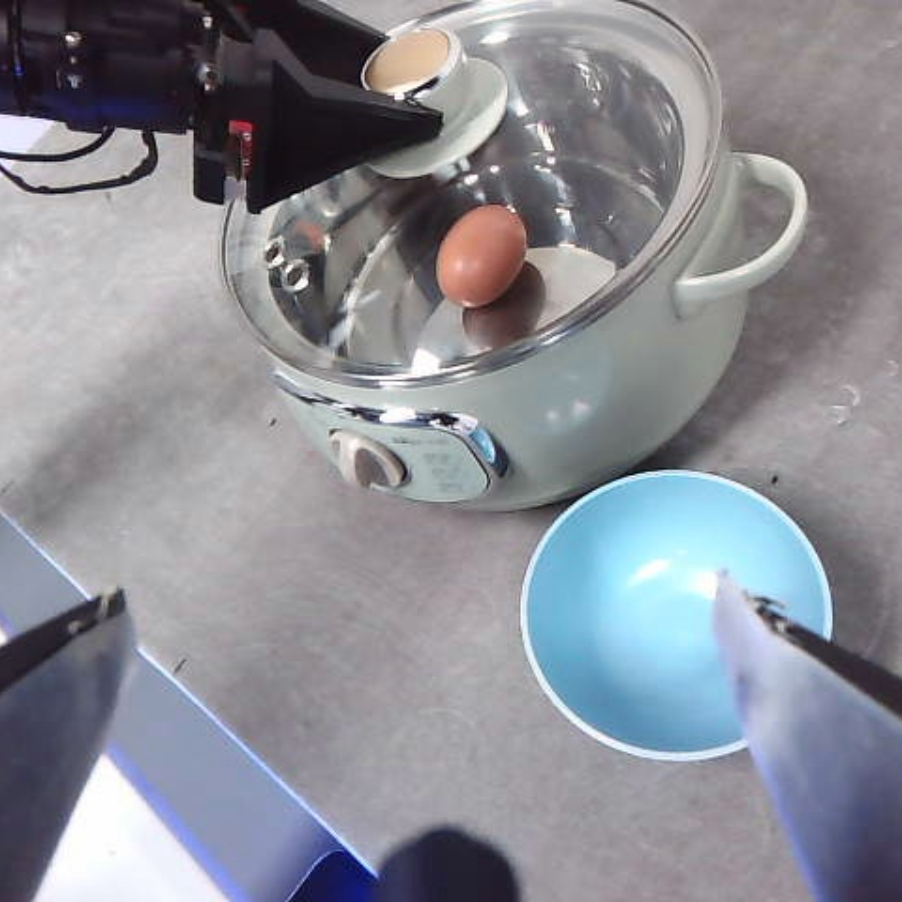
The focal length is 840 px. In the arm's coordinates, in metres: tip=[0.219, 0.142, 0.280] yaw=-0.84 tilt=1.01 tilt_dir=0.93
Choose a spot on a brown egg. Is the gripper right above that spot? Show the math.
Brown egg: at (482, 254)
Where the gripper would land: (626, 879)
Error right in the image ≈ -0.027 m
Error up in the image ≈ 0.270 m
Image right, in the arm's axes = (cos(yaw), sin(yaw)) = (cos(-0.84), sin(-0.84)) = (0.667, -0.745)
Image up, in the arm's axes = (-sin(yaw), cos(yaw)) = (0.745, 0.667)
Move = error right × image right + error up × image up = -0.027 × (0.667, -0.745) + 0.270 × (0.745, 0.667) = (0.183, 0.200) m
New position = tip + move = (0.219, 0.142) + (0.183, 0.200) = (0.402, 0.342) m
Distance to move = √(0.183² + 0.200²) = 0.271 m
Lined up (within 0.02 m)? 0.271 ≥ 0.02, so no
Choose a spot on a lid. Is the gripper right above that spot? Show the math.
Lid: at (602, 149)
Where the gripper would land: (626, 879)
Error right in the image ≈ 0.040 m, after correcting for the viewing angle (in raw pixels, the point is left of the landing spot)
Error up in the image ≈ 0.314 m
Image right, in the arm's axes = (cos(yaw), sin(yaw)) = (cos(-0.84), sin(-0.84)) = (0.667, -0.745)
Image up, in the arm's axes = (-sin(yaw), cos(yaw)) = (0.745, 0.667)
Move = error right × image right + error up × image up = 0.040 × (0.667, -0.745) + 0.314 × (0.745, 0.667) = (0.261, 0.180) m
New position = tip + move = (0.219, 0.142) + (0.261, 0.180) = (0.480, 0.322) m
Distance to move = √(0.261² + 0.180²) = 0.317 m
Lined up (within 0.02 m)? 0.317 ≥ 0.02, so no
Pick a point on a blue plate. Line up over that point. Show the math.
Blue plate: at (619, 587)
Where the gripper would land: (626, 879)
Error right in the image ≈ 0.014 m
Error up in the image ≈ 0.118 m
Image right, in the arm's axes = (cos(yaw), sin(yaw)) = (cos(-0.84), sin(-0.84)) = (0.667, -0.745)
Image up, in the arm's axes = (-sin(yaw), cos(yaw)) = (0.745, 0.667)
Move = error right × image right + error up × image up = 0.014 × (0.667, -0.745) + 0.118 × (0.745, 0.667) = (0.097, 0.068) m
New position = tip + move = (0.219, 0.142) + (0.097, 0.068) = (0.316, 0.210) m
Distance to move = √(0.097² + 0.068²) = 0.118 m
Already lined up (within 0.02 m)? 0.118 ≥ 0.02, so no
